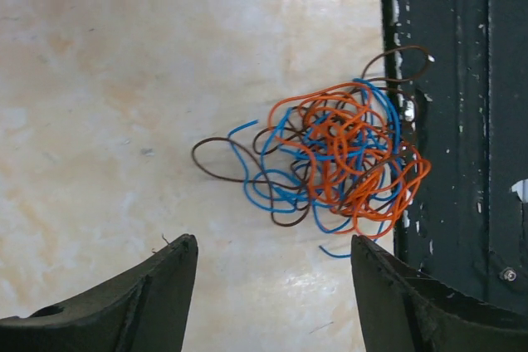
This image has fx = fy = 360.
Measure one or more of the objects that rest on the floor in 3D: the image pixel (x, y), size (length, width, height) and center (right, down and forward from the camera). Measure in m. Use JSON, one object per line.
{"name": "tangled colored wire bundle", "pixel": [341, 154], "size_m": [0.171, 0.114, 0.022], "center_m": [0.051, -0.004, 0.240]}

